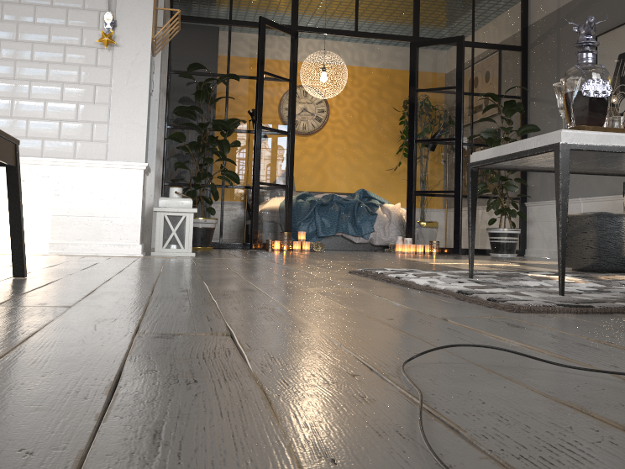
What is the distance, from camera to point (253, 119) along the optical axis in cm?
770

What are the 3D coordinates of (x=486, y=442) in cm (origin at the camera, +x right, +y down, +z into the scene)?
(15, 18, 65)

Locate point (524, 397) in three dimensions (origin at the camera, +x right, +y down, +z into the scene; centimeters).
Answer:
(24, 18, 84)

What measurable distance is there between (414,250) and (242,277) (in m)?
4.98

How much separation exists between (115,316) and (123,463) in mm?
971

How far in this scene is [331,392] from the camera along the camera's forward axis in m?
0.84

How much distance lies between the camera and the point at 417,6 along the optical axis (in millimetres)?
8001

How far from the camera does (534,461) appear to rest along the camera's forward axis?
23.5 inches

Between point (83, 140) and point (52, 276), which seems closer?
point (52, 276)

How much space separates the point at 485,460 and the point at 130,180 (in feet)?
14.5

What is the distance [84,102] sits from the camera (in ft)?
15.4

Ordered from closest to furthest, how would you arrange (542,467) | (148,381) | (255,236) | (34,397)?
(542,467) < (34,397) < (148,381) < (255,236)

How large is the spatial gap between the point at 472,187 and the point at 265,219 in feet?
15.4

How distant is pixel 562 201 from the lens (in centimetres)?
216

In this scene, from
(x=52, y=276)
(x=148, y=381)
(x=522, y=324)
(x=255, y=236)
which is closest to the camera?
(x=148, y=381)

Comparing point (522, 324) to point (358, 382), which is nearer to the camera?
point (358, 382)

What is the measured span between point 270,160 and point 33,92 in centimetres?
311

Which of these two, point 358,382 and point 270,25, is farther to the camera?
point 270,25

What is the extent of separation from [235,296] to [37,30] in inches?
131

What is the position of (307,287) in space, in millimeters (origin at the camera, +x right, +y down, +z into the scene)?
(-17, 171, 2478)

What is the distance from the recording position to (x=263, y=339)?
4.08ft

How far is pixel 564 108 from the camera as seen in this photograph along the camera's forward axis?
257 cm

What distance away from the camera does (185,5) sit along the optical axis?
7.57 meters
